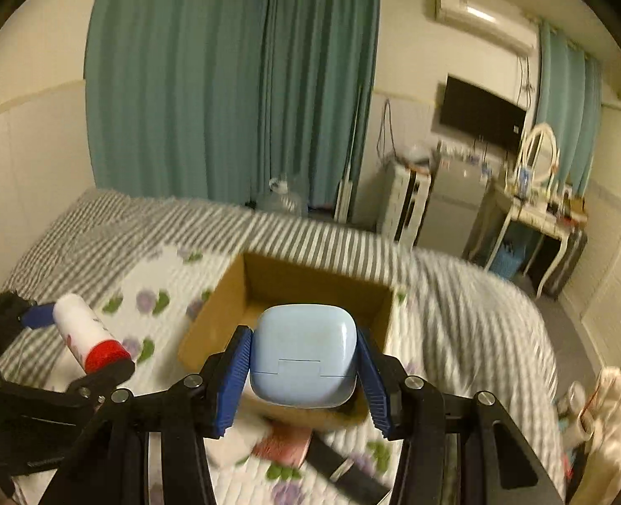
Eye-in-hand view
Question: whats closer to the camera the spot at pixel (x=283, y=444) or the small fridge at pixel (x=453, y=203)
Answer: the spot at pixel (x=283, y=444)

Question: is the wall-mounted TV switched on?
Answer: No, its screen is dark.

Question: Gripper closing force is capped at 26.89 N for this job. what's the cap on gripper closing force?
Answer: 26.89 N

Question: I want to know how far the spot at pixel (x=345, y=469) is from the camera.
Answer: 8.6 inches

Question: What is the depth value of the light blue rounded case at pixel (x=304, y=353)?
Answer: 4.0 inches

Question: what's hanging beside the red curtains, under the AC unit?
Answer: a TV, but the curtains are teal, not red

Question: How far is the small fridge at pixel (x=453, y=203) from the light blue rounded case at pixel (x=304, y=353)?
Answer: 71.5 inches

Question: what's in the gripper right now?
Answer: a light blue rounded case

